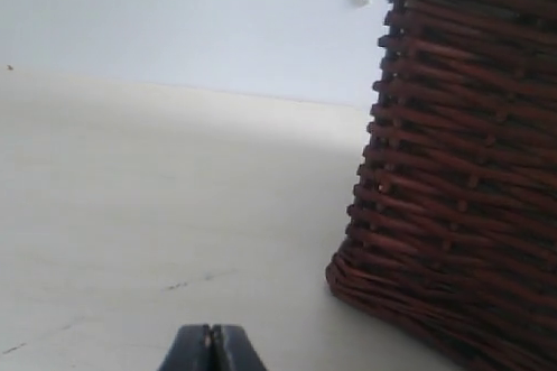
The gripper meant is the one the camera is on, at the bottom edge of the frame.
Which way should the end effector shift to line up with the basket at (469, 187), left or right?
right

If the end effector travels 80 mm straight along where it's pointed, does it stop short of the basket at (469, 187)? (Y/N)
Y

